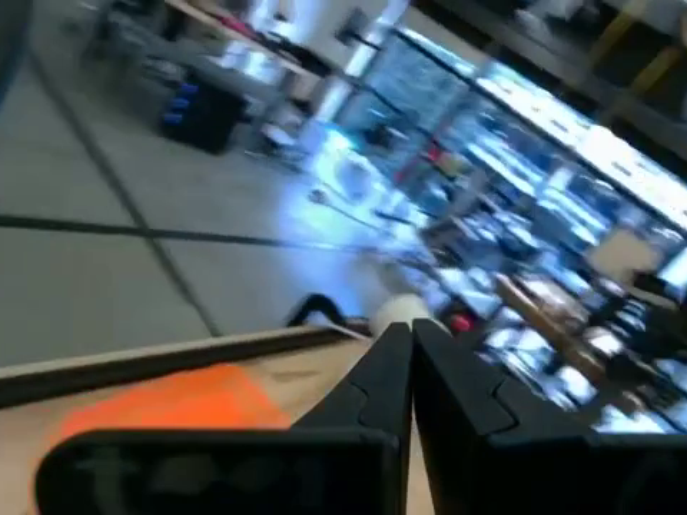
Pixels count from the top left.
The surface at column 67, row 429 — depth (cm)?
42.4
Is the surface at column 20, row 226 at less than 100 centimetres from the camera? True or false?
false
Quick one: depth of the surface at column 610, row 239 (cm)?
258.3
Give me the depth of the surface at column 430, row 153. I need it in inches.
160.0
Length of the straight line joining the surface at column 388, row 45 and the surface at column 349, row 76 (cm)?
44.7
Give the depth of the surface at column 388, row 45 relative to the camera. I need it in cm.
420.9
